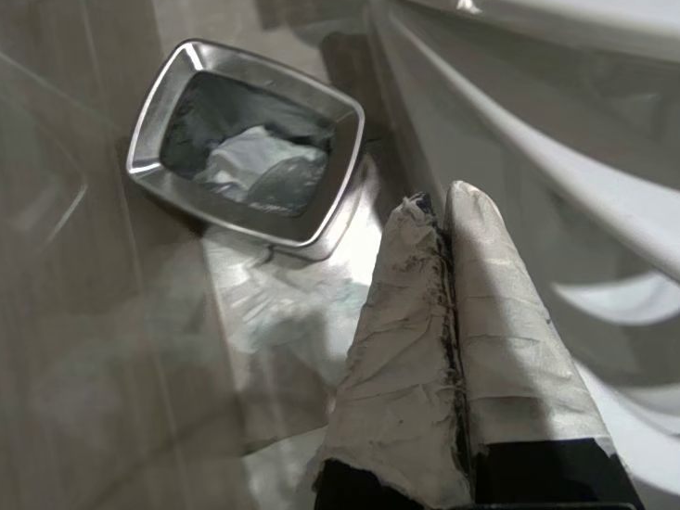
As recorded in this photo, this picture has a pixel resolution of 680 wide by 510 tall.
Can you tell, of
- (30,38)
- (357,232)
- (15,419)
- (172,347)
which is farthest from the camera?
(357,232)

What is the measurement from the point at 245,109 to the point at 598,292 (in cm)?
43.3

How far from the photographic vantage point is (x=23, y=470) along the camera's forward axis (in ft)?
1.354

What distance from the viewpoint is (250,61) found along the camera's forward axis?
2.063 feet

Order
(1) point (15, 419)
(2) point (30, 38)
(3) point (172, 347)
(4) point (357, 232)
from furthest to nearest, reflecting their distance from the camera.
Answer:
(4) point (357, 232) > (3) point (172, 347) > (2) point (30, 38) > (1) point (15, 419)

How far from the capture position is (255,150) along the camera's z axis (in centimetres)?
73.6

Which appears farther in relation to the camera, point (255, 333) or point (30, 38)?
point (255, 333)

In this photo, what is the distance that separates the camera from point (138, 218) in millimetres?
667

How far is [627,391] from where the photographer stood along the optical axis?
516 millimetres

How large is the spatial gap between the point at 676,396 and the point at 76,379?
1.680ft

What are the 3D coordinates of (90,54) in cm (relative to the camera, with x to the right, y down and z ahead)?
(-25.6, -20.9, 64.2)

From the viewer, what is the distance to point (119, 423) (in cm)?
54.4

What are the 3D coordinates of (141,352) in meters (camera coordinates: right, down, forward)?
(-0.191, 0.095, 0.611)

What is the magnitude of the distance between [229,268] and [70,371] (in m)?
0.311

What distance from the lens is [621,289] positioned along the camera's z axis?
1.947 feet

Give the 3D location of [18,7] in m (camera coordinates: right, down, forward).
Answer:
(-0.273, -0.212, 0.533)

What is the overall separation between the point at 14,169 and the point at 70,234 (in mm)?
76

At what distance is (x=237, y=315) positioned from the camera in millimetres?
788

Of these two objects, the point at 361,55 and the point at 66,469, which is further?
the point at 361,55

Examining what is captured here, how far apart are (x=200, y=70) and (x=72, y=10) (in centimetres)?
13.8

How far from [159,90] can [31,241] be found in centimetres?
22.2

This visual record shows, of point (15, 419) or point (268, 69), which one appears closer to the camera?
point (15, 419)

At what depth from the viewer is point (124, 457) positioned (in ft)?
1.754
